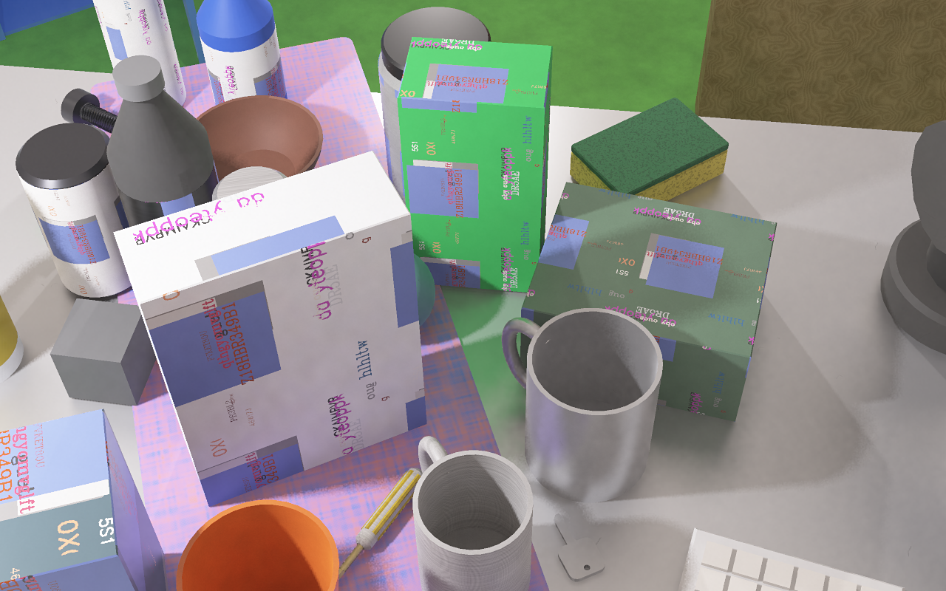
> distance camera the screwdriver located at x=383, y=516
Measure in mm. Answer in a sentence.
The distance from the camera to the screwdriver located at x=383, y=516 is 792 mm.
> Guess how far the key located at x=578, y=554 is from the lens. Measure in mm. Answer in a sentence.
From the look of it, the key located at x=578, y=554 is 784 mm from the camera.
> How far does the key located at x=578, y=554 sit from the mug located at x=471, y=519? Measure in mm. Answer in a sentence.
The mug located at x=471, y=519 and the key located at x=578, y=554 are 70 mm apart.
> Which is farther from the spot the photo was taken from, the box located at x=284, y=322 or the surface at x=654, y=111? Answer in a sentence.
Of the box located at x=284, y=322 and the surface at x=654, y=111, the more remote from the camera is the surface at x=654, y=111.
